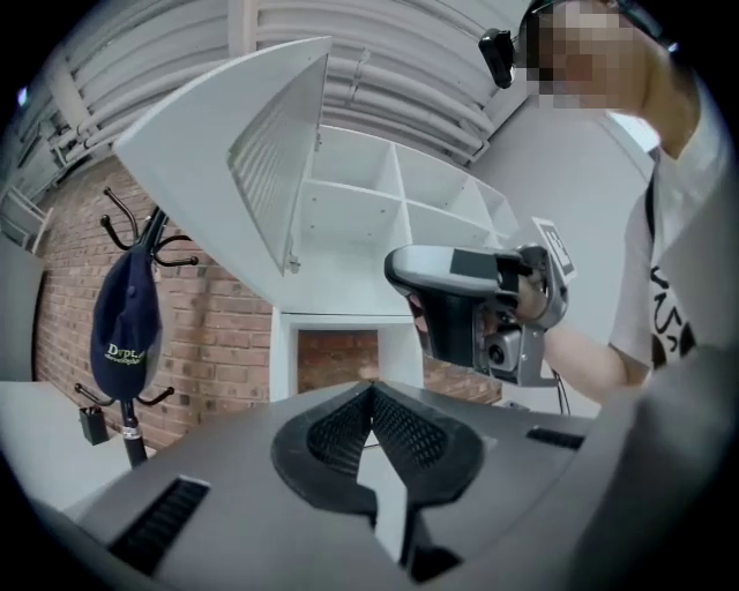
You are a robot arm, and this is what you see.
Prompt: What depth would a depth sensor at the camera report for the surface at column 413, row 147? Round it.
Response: 112 cm.

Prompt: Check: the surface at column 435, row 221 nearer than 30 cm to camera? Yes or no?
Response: No.

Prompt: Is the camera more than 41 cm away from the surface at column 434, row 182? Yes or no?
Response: Yes.

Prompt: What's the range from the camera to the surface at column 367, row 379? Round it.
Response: 61 cm.

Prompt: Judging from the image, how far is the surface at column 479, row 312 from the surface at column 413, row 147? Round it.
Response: 157 cm.

